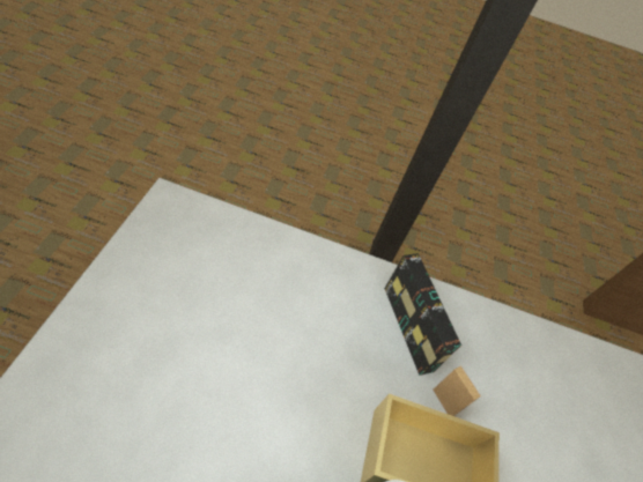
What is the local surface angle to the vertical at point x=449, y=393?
Approximately 0 degrees

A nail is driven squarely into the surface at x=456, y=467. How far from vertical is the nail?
Approximately 0 degrees

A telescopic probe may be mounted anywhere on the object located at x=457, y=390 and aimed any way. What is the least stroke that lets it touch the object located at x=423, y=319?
Approximately 2.4 cm

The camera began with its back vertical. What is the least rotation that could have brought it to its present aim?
Approximately 53 degrees

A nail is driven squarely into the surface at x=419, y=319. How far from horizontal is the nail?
Approximately 0 degrees

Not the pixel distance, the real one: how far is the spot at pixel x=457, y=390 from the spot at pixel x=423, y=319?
Approximately 11.8 cm

